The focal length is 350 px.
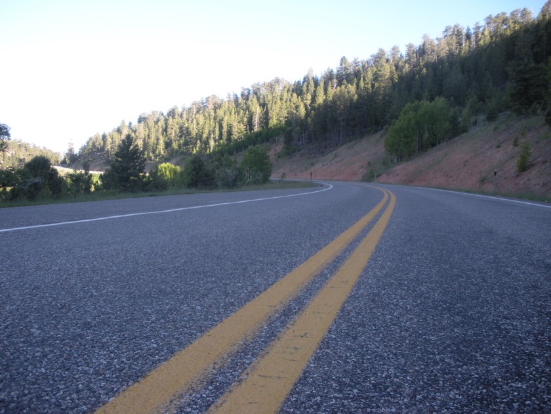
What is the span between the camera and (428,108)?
178 feet

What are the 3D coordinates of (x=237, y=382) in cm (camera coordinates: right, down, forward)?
(-15, 69, 139)

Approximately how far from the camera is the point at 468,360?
1.61m

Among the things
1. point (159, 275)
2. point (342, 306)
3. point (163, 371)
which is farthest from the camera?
point (159, 275)

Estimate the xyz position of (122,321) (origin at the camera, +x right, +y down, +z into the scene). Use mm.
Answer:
(-846, 631, 1959)

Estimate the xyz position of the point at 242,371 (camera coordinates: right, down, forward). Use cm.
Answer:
(-14, 68, 147)

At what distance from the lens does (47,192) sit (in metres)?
15.0

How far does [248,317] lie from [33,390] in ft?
3.36

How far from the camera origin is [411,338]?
1.83 metres

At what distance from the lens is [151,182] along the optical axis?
39.1m

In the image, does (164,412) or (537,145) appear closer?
(164,412)

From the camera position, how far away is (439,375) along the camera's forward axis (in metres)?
1.48

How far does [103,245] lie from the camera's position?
398 cm

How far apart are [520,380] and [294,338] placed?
96cm

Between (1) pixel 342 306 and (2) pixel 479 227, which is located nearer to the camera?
(1) pixel 342 306

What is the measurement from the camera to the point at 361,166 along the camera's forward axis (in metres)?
60.8

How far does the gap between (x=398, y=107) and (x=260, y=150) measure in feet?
106

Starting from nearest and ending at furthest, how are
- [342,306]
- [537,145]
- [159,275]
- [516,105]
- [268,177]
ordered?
[342,306]
[159,275]
[537,145]
[516,105]
[268,177]

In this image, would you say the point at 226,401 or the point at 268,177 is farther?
the point at 268,177

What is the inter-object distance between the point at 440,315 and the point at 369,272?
96cm

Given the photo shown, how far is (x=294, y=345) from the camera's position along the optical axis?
1703mm

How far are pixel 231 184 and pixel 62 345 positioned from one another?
38.0m

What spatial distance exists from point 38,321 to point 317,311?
1566 millimetres
